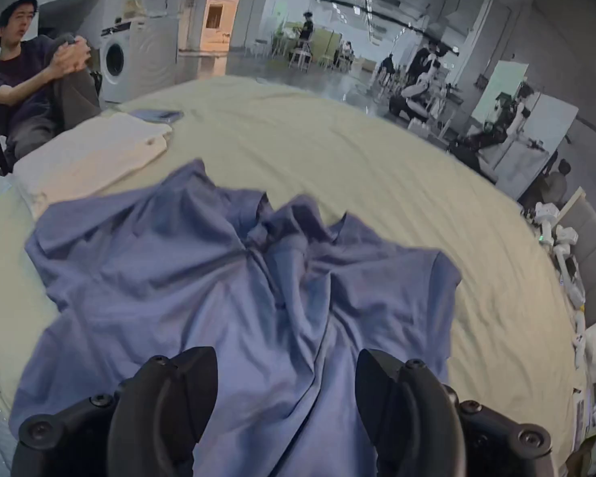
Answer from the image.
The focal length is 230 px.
From where the camera stands, is point (x=247, y=185) or point (x=336, y=98) closer?
Answer: I'd say point (x=247, y=185).
From this vantage point, how far off is point (x=101, y=209)? Round it.
Answer: Depth: 21cm.
Distance from point (x=310, y=184) to point (x=153, y=248)? Round it.
Answer: Straight line: 25cm.
How far does point (x=310, y=184) lie from the point of view of this shot? Round it.
Answer: It's about 36cm away.
Now determine: point (x=377, y=335) or point (x=402, y=105), which is farther from the camera?
Answer: Point (x=402, y=105) is farther.
